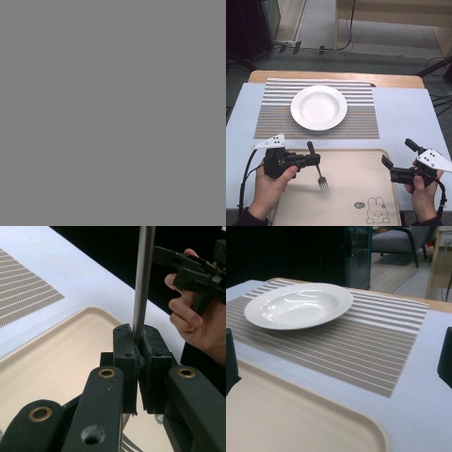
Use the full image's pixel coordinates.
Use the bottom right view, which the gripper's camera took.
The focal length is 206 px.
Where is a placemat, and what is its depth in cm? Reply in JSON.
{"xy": [378, 353], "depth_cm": 30.8}
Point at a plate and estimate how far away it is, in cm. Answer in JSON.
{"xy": [297, 305], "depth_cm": 45.8}
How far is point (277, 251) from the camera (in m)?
1.184
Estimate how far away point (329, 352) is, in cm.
31.9
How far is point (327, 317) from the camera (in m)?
0.350
